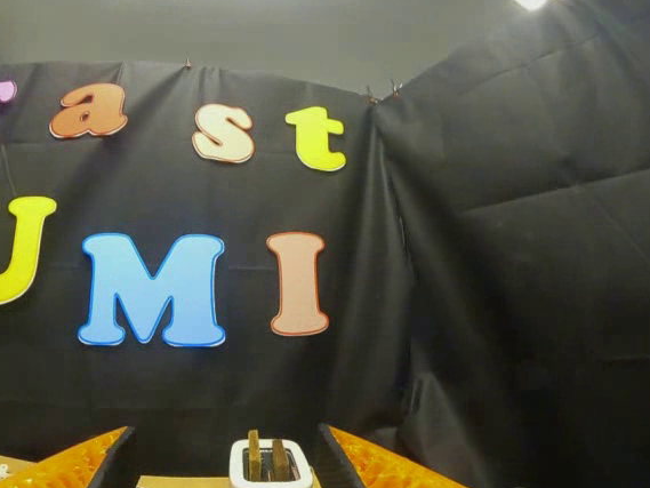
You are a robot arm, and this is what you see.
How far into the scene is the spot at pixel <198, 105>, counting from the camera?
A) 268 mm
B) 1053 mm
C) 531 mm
B) 1053 mm
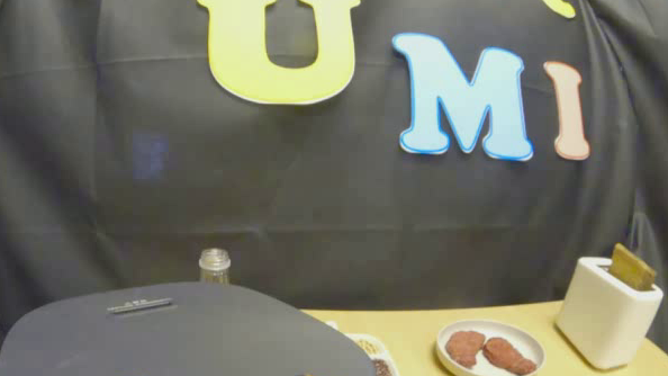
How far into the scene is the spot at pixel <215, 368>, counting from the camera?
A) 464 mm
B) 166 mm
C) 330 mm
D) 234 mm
B) 166 mm
